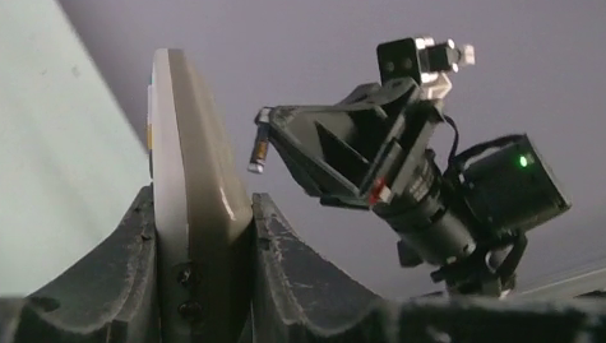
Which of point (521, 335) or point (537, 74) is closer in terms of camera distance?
point (521, 335)

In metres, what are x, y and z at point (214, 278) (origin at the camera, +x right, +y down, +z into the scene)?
(-0.018, 0.022, 0.112)

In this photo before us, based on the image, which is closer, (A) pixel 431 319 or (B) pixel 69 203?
(A) pixel 431 319

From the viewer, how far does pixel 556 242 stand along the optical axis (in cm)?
86.6

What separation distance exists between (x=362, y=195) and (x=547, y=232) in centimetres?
58.4

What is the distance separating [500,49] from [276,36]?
0.305 m

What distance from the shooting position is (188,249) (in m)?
0.109

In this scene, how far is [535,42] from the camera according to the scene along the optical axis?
767mm

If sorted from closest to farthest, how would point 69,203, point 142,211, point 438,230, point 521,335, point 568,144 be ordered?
point 521,335
point 142,211
point 438,230
point 69,203
point 568,144

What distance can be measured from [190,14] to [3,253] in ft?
1.470

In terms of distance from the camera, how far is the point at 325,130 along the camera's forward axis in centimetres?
38.4

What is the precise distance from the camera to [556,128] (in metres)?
0.805

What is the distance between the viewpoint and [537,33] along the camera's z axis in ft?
2.504

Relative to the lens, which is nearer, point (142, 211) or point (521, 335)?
point (521, 335)

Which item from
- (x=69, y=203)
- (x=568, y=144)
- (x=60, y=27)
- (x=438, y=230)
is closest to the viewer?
(x=438, y=230)

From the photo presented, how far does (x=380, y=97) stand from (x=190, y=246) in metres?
0.314

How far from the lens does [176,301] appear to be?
112 millimetres

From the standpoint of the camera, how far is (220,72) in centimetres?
82.2

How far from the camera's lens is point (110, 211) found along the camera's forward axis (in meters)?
0.688

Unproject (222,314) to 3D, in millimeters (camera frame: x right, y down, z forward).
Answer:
(-17, 30, 115)

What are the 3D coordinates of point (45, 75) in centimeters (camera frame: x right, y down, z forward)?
(-33.3, -12.3, 66.3)

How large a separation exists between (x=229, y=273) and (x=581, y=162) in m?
0.810

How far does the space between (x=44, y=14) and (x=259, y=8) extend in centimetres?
30.8
